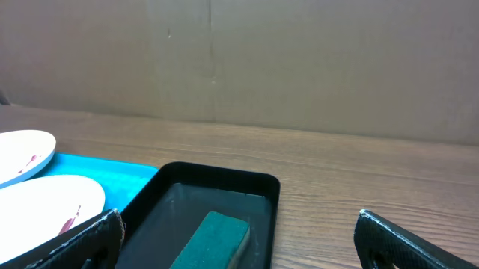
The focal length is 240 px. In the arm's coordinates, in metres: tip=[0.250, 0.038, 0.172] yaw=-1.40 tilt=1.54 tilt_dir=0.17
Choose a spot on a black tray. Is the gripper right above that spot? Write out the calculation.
Black tray: at (190, 190)
Where the gripper would land: below the picture
Gap right in the picture ~ -0.075 m
Gap up in the picture ~ 0.243 m
Picture right, in the arm's axes = (cos(yaw), sin(yaw)) = (cos(-1.40), sin(-1.40)) = (0.170, -0.985)
Picture up, in the arm's axes = (-sin(yaw), cos(yaw)) = (0.985, 0.170)
Move = gap right * picture right + gap up * picture up = -0.075 * (0.170, -0.985) + 0.243 * (0.985, 0.170) = (0.227, 0.115) m
New position = tip + move = (0.250, 0.038) + (0.227, 0.115) = (0.477, 0.153) m
Length of the move = sqrt(0.227**2 + 0.115**2) = 0.254 m
Lined up (within 0.02 m)? 0.254 >= 0.02, so no
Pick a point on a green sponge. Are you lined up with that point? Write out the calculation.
Green sponge: at (213, 249)
Where the gripper would land: below the picture
Gap right in the picture ~ -0.024 m
Gap up in the picture ~ 0.109 m
Picture right, in the arm's axes = (cos(yaw), sin(yaw)) = (cos(-1.40), sin(-1.40)) = (0.170, -0.985)
Picture up, in the arm's axes = (-sin(yaw), cos(yaw)) = (0.985, 0.170)
Move = gap right * picture right + gap up * picture up = -0.024 * (0.170, -0.985) + 0.109 * (0.985, 0.170) = (0.103, 0.042) m
New position = tip + move = (0.250, 0.038) + (0.103, 0.042) = (0.353, 0.080) m
Length of the move = sqrt(0.103**2 + 0.042**2) = 0.111 m
Lined up (within 0.02 m)? 0.111 >= 0.02, so no
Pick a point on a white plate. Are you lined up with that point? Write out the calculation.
White plate: at (42, 201)
Where the gripper would land: below the picture
Gap right in the picture ~ -0.291 m
Gap up in the picture ~ 0.207 m
Picture right, in the arm's axes = (cos(yaw), sin(yaw)) = (cos(-1.40), sin(-1.40)) = (0.170, -0.985)
Picture up, in the arm's axes = (-sin(yaw), cos(yaw)) = (0.985, 0.170)
Move = gap right * picture right + gap up * picture up = -0.291 * (0.170, -0.985) + 0.207 * (0.985, 0.170) = (0.154, 0.322) m
New position = tip + move = (0.250, 0.038) + (0.154, 0.322) = (0.404, 0.360) m
Length of the move = sqrt(0.154**2 + 0.322**2) = 0.357 m
Lined up (within 0.02 m)? 0.357 >= 0.02, so no
